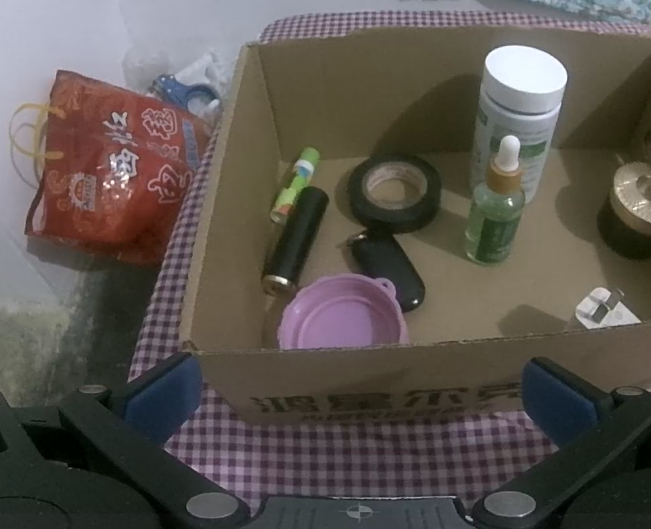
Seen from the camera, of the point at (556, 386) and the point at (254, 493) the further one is the point at (254, 493).
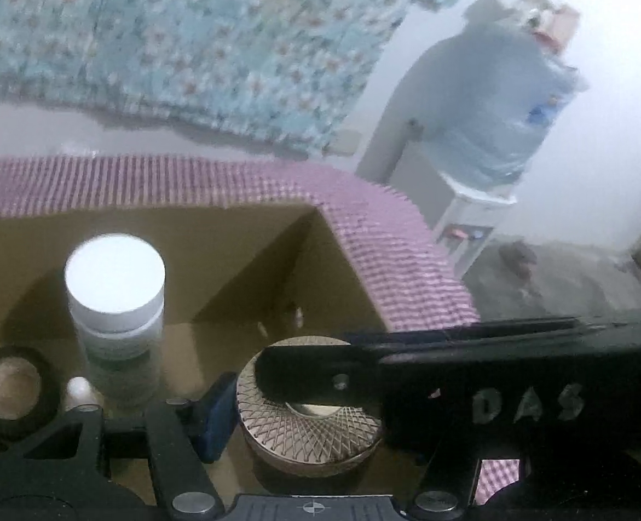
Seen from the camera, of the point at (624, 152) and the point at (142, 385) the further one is the point at (624, 152).
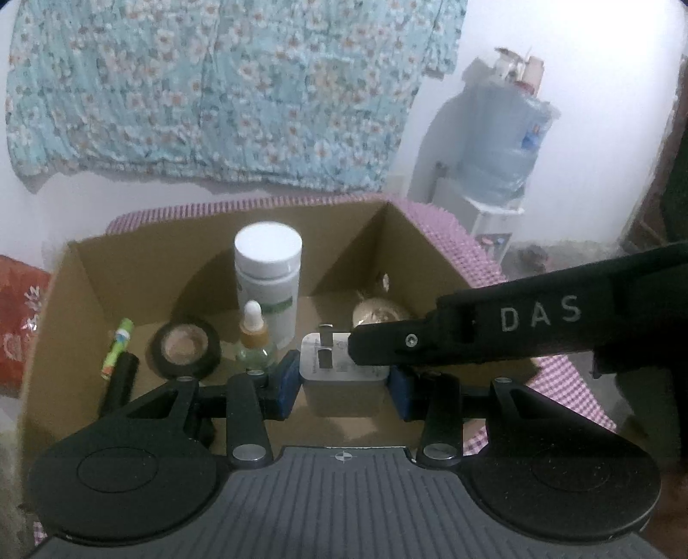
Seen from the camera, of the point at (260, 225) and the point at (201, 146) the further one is the point at (201, 146).
